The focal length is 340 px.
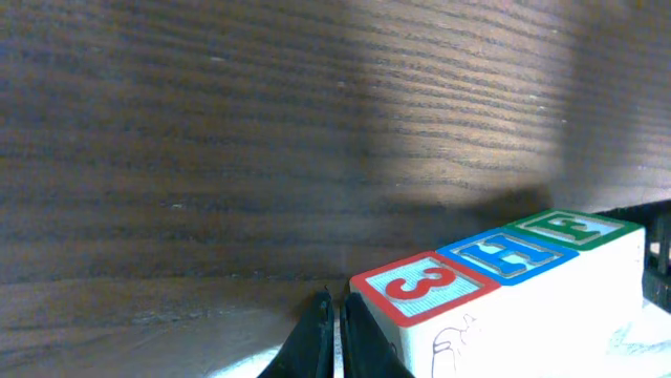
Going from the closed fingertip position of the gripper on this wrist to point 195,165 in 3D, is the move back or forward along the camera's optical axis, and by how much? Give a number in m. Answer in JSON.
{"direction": "back", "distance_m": 0.017}

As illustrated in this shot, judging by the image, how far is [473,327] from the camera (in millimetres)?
83

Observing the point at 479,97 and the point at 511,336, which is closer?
the point at 511,336

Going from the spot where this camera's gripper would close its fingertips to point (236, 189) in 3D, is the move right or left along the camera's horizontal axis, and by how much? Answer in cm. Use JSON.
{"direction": "left", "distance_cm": 2.4}

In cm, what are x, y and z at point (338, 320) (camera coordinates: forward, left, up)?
(9.9, 0.0, -3.8)

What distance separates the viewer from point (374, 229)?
0.101 metres

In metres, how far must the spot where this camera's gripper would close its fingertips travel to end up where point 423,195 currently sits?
0.044

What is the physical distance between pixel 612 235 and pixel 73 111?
0.477 feet

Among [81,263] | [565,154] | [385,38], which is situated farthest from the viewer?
[565,154]

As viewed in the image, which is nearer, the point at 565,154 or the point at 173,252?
the point at 173,252

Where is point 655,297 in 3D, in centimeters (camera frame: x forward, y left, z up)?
(10.8, -10.2, -3.5)

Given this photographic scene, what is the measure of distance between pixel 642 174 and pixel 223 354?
19.0 cm

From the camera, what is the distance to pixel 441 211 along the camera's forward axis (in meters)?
0.110

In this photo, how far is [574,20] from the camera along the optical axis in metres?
0.122

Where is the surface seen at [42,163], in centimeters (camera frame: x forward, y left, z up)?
(6.7, 5.9, 0.5)

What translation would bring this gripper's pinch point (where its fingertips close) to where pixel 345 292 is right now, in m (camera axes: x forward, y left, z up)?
(0.005, -0.003, 0.004)

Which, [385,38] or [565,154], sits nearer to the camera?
[385,38]

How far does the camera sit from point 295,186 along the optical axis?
3.50 inches

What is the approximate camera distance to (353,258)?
9.9 centimetres

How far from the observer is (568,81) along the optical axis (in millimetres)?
126

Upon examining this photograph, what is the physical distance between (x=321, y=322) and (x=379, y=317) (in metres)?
0.018

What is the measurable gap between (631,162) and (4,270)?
0.217 metres

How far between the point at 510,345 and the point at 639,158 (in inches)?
4.88

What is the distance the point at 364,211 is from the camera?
9.8cm

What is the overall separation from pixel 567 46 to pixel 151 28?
0.442ft

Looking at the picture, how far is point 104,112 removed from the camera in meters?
0.070

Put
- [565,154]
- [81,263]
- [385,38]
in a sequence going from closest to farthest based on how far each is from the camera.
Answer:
[81,263] → [385,38] → [565,154]
